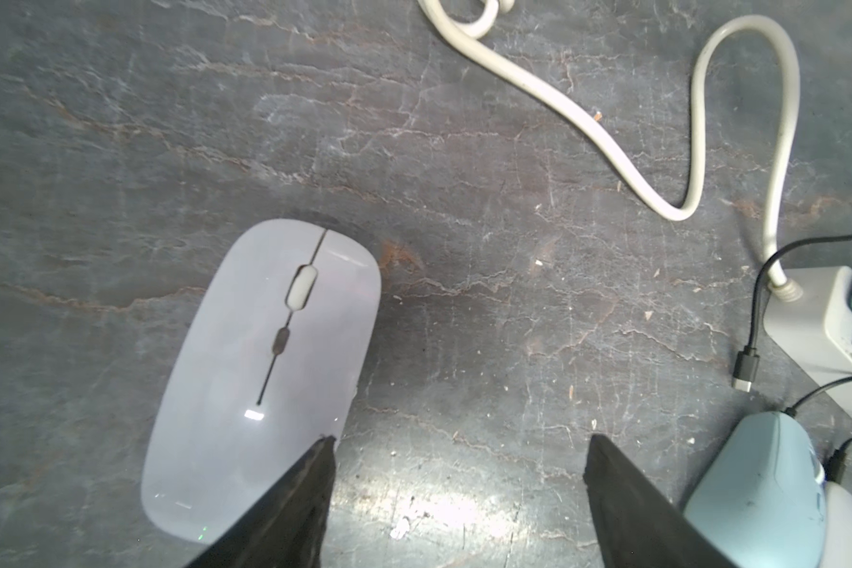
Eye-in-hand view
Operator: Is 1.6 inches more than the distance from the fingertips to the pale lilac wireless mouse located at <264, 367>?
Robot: nope
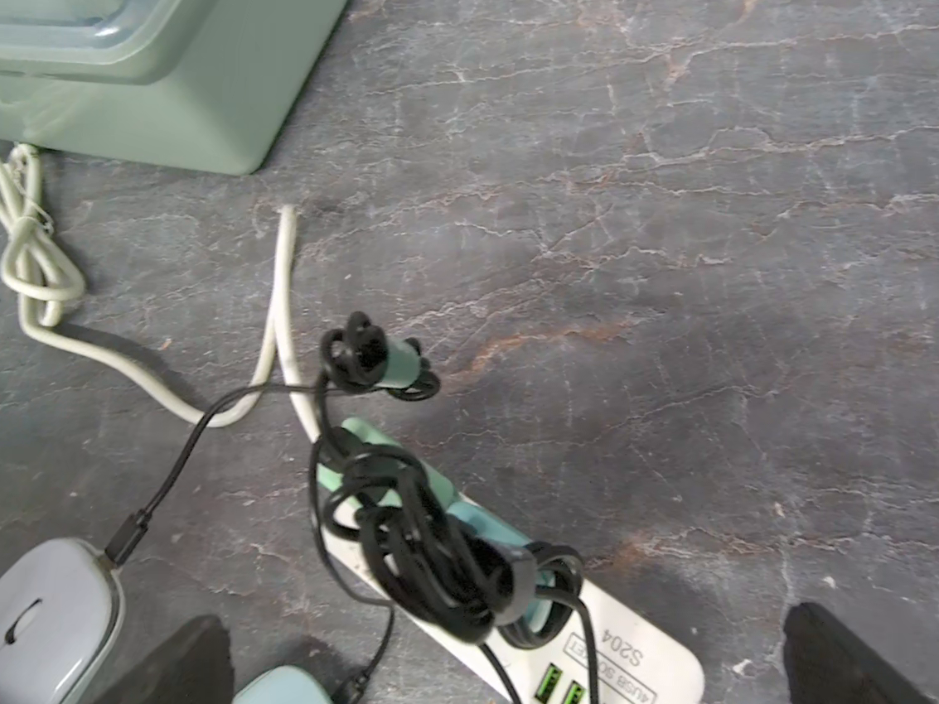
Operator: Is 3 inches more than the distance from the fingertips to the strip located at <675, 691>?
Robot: nope
